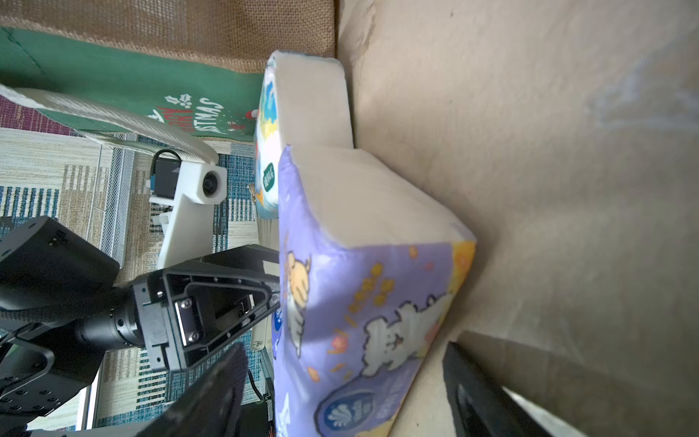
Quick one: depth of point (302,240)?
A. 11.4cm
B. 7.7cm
B
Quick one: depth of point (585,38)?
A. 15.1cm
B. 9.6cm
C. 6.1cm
C
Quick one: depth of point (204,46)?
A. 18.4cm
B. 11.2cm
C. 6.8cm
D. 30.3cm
A
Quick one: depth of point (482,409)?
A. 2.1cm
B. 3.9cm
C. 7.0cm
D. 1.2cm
C
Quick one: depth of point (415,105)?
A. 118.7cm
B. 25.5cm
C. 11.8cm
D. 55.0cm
C
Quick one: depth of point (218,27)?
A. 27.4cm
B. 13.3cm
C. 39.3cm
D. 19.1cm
D
